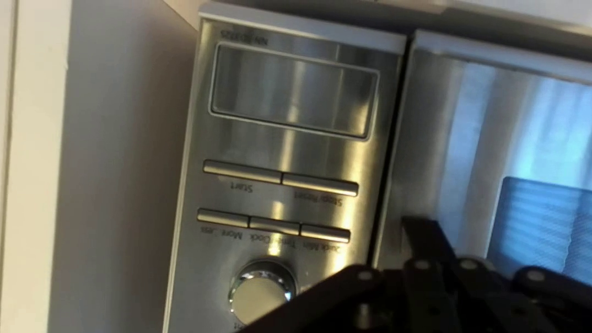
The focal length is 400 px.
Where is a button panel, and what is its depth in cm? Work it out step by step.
Location: (283, 152)
Opposite edges: (179, 198), (373, 222)
Size in the image = √((373 - 179)² + (222 - 198)²) = 195 px
Actual size ≈ 8.3 cm
Depth = focal length · actual size / size in the image = 400 · 8.3 / 195 = 17.0 cm
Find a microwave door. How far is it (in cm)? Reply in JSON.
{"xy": [531, 149], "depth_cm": 17.5}
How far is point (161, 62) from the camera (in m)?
0.215
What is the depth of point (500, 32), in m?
0.182
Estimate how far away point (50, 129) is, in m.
0.145
